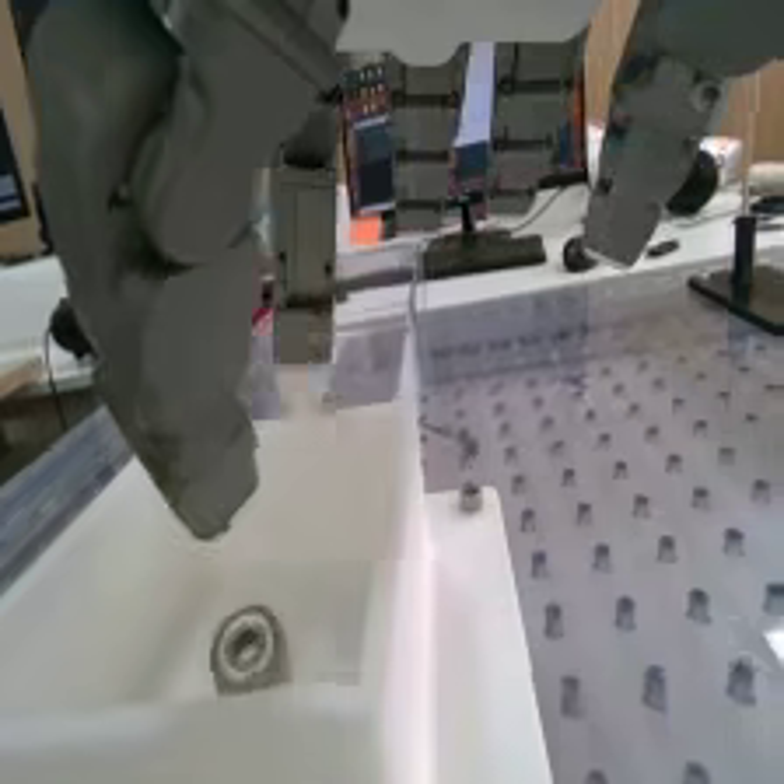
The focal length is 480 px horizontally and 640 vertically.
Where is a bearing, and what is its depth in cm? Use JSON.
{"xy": [250, 649], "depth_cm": 17.0}
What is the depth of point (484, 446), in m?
0.27
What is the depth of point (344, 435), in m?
0.18
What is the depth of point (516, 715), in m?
0.14
